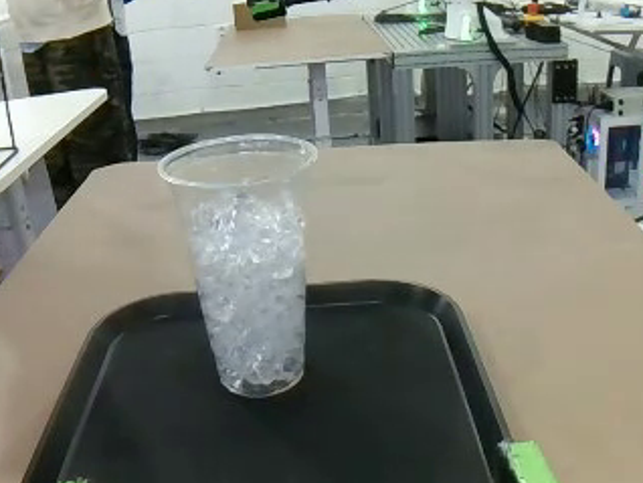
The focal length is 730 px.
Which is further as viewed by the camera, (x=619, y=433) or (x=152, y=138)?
(x=152, y=138)

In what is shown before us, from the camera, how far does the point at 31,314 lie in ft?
1.872

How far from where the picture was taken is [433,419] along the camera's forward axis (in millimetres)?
425

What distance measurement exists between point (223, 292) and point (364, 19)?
262.3cm

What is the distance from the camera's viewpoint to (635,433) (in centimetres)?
39.5

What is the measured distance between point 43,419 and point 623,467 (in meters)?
0.355

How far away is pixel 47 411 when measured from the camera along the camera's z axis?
451 millimetres

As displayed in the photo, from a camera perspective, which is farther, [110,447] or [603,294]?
[603,294]

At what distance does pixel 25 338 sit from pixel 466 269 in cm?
35.8

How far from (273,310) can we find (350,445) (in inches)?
3.57

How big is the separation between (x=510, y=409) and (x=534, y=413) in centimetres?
1.5

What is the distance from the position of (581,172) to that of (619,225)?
0.466 feet

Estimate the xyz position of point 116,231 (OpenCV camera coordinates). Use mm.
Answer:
(-206, -10, 719)

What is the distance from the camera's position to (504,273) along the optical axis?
1.925 feet

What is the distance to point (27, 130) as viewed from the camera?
110.2cm

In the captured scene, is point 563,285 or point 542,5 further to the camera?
point 542,5

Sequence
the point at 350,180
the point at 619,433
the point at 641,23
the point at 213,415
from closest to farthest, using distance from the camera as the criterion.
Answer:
the point at 619,433 < the point at 213,415 < the point at 350,180 < the point at 641,23

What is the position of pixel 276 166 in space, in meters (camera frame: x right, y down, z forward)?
(-0.027, -0.045, 0.444)

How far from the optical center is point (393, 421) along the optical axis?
0.424 metres

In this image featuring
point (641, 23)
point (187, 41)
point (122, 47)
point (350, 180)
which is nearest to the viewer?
point (350, 180)

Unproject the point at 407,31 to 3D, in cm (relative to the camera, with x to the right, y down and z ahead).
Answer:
(30.8, -74.4, 251.9)

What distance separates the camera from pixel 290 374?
456 mm

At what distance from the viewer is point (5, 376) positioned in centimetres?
48.7
